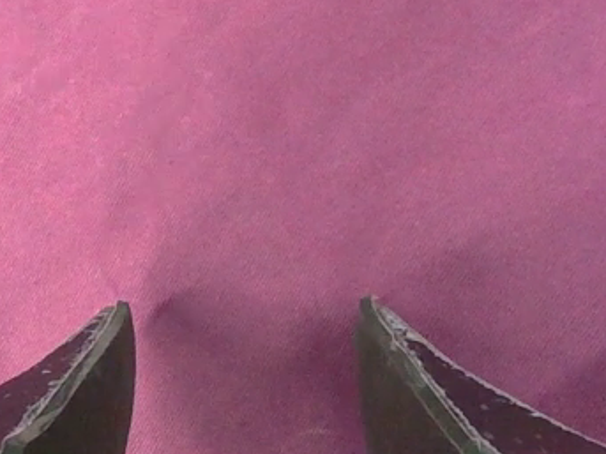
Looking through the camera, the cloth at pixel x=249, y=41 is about 0.154 m away.
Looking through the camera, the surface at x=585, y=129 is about 0.147 m away.
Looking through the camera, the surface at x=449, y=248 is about 0.150 m away.
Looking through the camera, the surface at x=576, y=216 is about 0.147 m away.
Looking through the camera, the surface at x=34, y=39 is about 0.159 m away.
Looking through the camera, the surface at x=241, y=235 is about 0.154 m away.
